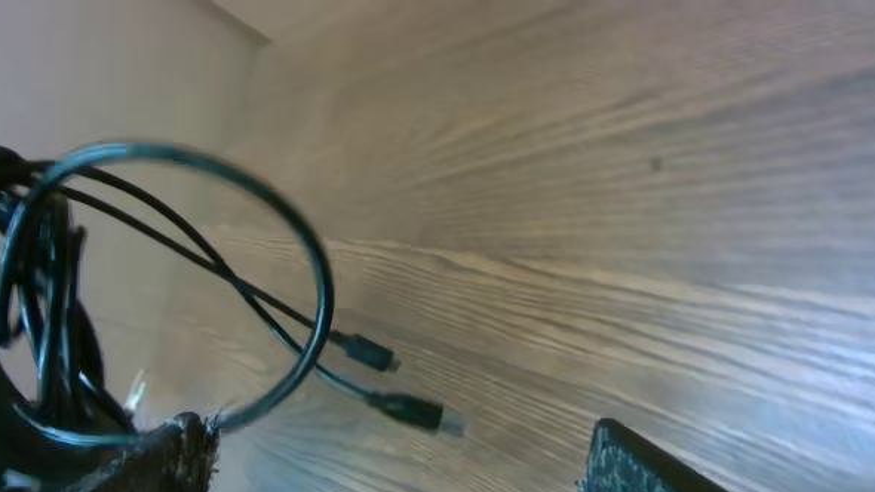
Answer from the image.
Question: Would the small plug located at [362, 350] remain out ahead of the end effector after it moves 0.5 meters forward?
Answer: no

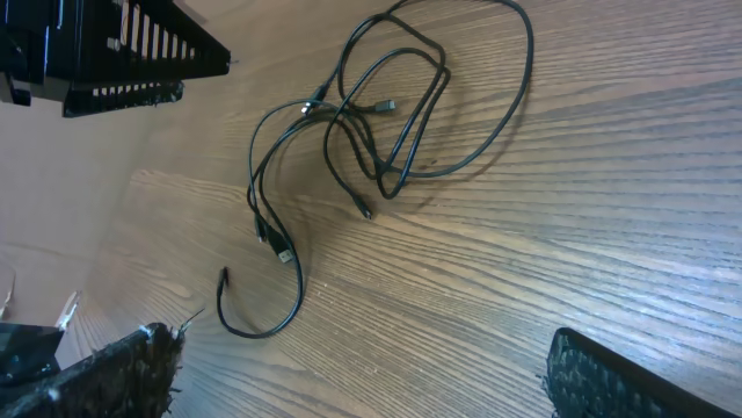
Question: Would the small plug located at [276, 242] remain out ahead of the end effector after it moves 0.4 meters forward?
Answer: no

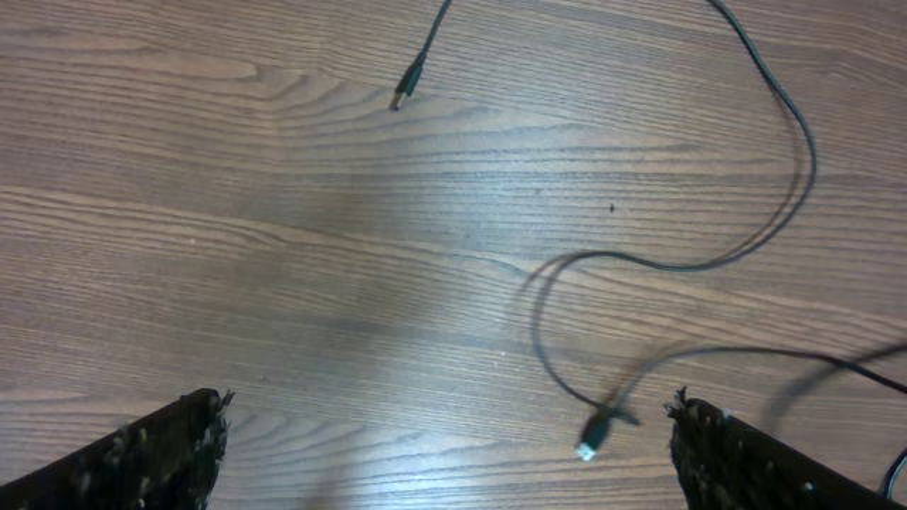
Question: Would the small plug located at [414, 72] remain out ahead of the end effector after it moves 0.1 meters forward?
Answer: yes

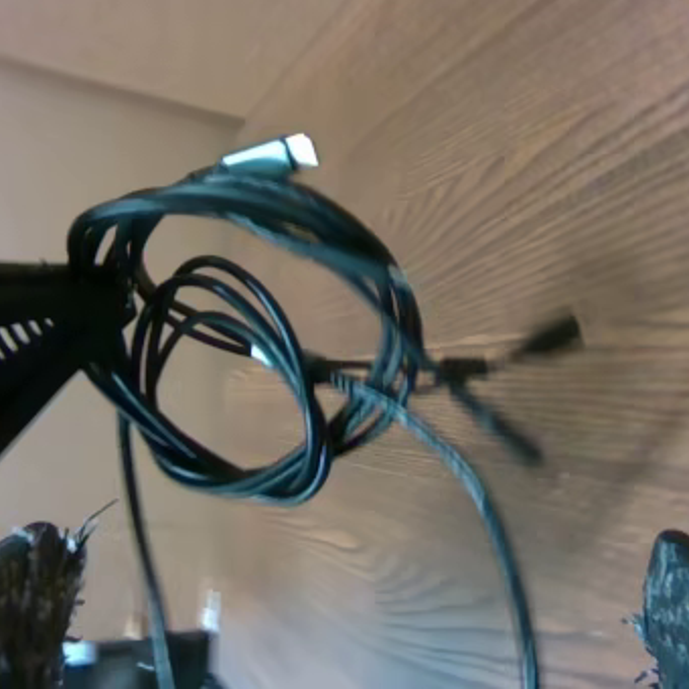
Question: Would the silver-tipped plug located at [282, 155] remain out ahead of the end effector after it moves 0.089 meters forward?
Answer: yes

